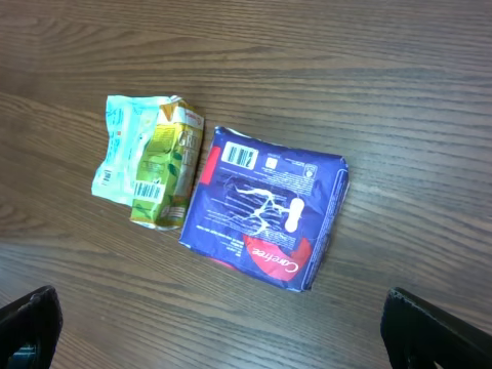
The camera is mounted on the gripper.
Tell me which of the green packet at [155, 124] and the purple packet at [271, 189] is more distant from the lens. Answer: green packet
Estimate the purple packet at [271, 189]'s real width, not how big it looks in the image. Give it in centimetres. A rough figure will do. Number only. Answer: 12
